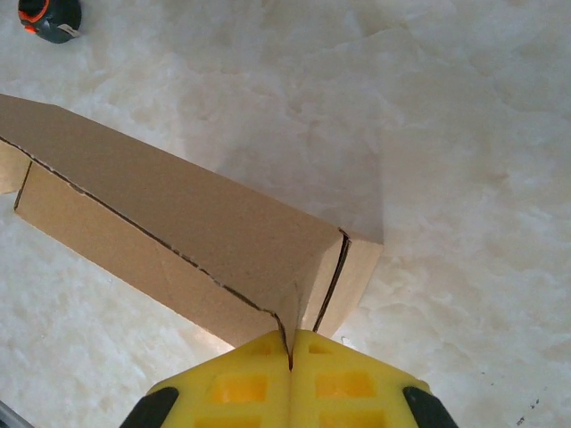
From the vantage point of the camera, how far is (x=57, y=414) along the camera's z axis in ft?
1.126

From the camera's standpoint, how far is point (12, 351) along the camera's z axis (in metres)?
0.371

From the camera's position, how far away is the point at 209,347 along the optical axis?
292mm

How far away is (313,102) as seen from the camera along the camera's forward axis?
275mm

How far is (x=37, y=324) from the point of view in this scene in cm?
36.1

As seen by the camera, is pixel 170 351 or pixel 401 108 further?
pixel 170 351

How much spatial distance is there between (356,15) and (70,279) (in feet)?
1.172

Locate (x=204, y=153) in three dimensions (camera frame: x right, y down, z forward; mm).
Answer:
(-71, -56, 306)

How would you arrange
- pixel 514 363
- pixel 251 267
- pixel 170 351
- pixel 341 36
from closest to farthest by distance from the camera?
pixel 251 267 < pixel 514 363 < pixel 341 36 < pixel 170 351

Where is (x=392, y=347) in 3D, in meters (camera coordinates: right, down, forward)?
(0.074, 0.090, 0.244)

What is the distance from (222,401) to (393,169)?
0.215m

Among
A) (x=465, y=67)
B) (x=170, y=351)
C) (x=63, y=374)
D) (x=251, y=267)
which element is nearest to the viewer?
(x=251, y=267)

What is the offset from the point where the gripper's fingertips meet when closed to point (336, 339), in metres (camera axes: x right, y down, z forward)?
(0.037, 0.054, 0.164)

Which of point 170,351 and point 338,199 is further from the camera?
point 170,351

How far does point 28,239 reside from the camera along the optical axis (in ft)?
1.221

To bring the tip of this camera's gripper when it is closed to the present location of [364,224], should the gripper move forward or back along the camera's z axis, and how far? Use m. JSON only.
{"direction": "forward", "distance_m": 0.163}

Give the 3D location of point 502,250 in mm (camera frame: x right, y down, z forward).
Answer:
(141, 21, 225)

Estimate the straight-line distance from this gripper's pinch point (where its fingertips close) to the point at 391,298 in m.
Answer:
0.171

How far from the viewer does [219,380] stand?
2.73 inches

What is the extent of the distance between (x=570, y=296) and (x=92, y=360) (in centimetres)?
38.9

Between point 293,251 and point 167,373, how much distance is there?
0.869ft

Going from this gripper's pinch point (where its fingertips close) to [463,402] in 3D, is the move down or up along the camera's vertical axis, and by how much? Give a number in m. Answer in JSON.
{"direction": "down", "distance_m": 0.085}

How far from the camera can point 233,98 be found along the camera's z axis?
0.983ft

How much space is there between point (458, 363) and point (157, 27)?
0.380 m

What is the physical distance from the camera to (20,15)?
0.348 m

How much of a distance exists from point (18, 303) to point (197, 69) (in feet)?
1.026

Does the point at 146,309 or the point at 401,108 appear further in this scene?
the point at 146,309
